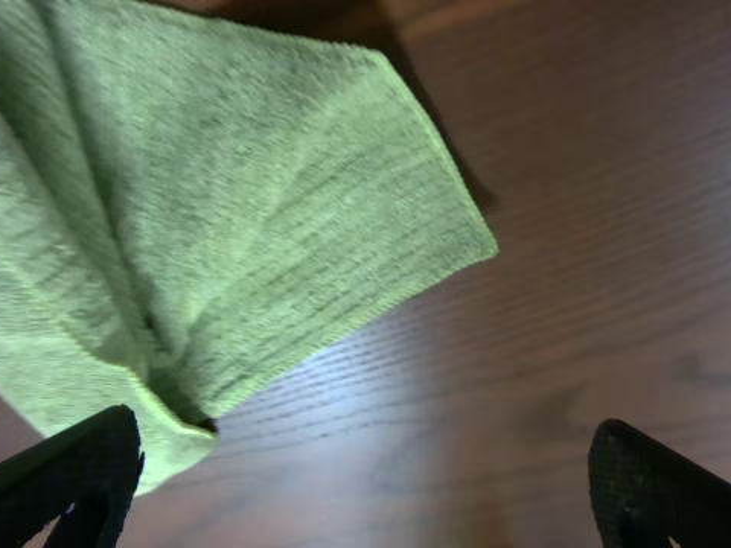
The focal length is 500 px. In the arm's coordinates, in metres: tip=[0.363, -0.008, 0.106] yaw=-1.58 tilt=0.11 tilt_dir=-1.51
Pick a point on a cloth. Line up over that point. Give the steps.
Cloth: pixel (175, 198)
Spot straight below the gripper: (331, 239)
Gap right in the image ≈ -0.055 m
Gap up in the image ≈ 0.023 m
Image right, in the arm's axes = (cos(yaw), sin(yaw)) = (cos(-1.58), sin(-1.58)) = (-0.009, -1.000)
Image up, in the arm's axes = (-sin(yaw), cos(yaw)) = (1.000, -0.009)
Move = gap right × image right + gap up × image up = -0.055 × (-0.009, -1.000) + 0.023 × (1.000, -0.009) = (0.023, 0.055) m
Target = tip + move = (0.363, -0.008) + (0.023, 0.055) = (0.386, 0.047) m
Length of the move = √(0.023² + 0.055²) = 0.060 m
Lined up before moving (within 0.02 m)? 0.060 ≥ 0.02, so no
